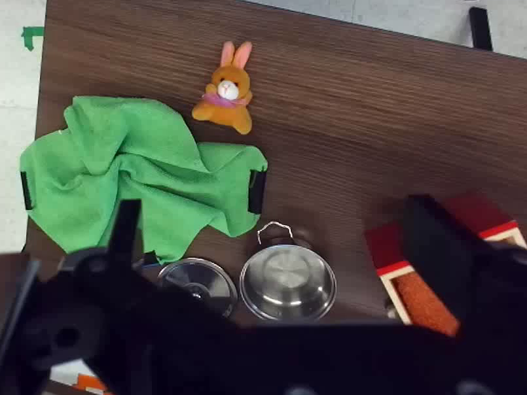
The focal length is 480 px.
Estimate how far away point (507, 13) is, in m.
1.003
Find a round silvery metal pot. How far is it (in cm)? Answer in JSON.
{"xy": [289, 282], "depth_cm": 53.8}
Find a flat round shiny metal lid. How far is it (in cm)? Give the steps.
Location: (207, 280)
Edge pixels: (168, 264), (237, 297)
Span in the image = sqrt((237 - 168)**2 + (297 - 264)**2) = 76 px
Physical span ~ 8.9 cm
Distance from the camera = focal length * physical span / span in the image = 480 * 8.9 / 76 = 56.2 cm
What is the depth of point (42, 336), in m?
0.100
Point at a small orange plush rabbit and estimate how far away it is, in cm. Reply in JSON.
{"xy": [226, 94], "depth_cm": 44.1}
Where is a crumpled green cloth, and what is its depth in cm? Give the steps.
Location: (167, 174)
Edge pixels: (19, 165), (258, 193)
Span in the image = sqrt((258 - 19)**2 + (193 - 165)**2) = 241 px
Physical span ~ 27.4 cm
Distance from the camera = focal length * physical span / span in the image = 480 * 27.4 / 241 = 54.6 cm
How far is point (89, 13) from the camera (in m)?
0.484
